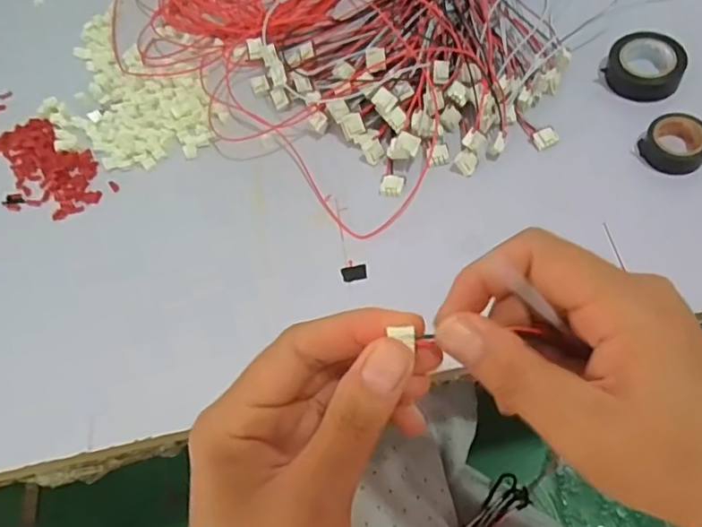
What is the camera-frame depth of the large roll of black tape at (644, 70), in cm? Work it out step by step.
Opposite edges: (601, 69), (686, 68)
True span across the view ≈ 7.0 cm
Span in the image = sqrt((686 - 601)^2 + (69 - 68)^2) = 85 px
Focal length ≈ 570 px
Distance from the camera = focal length * true span / span in the image = 570 * 7.0 / 85 = 46.9 cm
